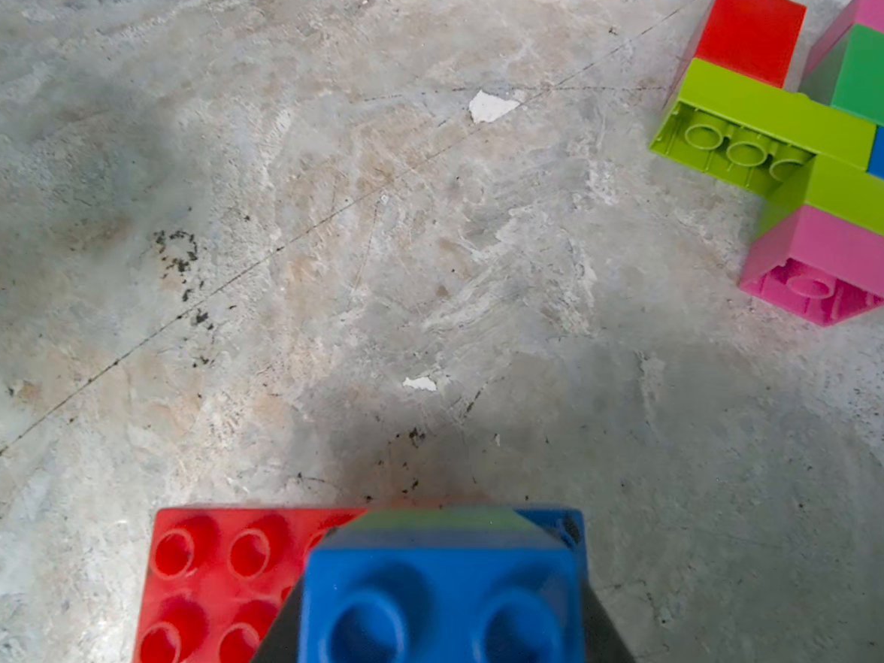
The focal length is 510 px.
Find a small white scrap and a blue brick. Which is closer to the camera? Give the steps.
Small white scrap: pixel (488, 107), depth ≈ 22.2 cm
Blue brick: pixel (483, 658), depth ≈ 5.7 cm
Compare the depths: 5.7 < 22.2
Answer: blue brick
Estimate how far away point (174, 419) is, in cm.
17.7
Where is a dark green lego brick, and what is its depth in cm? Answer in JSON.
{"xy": [879, 76], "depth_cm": 18.9}
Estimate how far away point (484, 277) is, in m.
0.195
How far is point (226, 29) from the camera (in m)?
0.236
